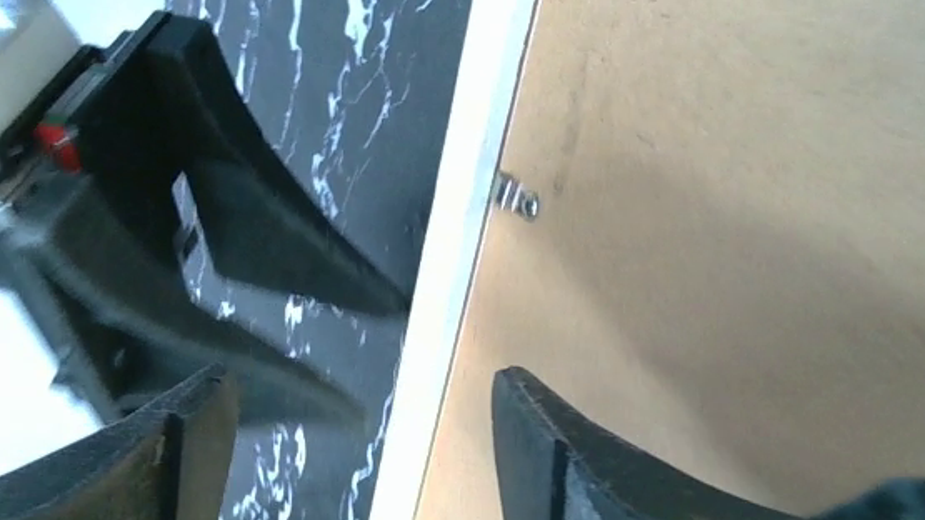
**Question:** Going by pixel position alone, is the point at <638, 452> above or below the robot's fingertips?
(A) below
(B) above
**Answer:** A

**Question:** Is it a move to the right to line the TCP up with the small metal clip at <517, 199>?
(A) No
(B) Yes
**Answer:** B

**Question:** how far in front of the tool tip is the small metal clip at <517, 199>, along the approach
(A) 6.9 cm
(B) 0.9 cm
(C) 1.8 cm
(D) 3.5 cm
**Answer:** A

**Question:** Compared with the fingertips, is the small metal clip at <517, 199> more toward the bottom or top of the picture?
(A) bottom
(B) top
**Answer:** B

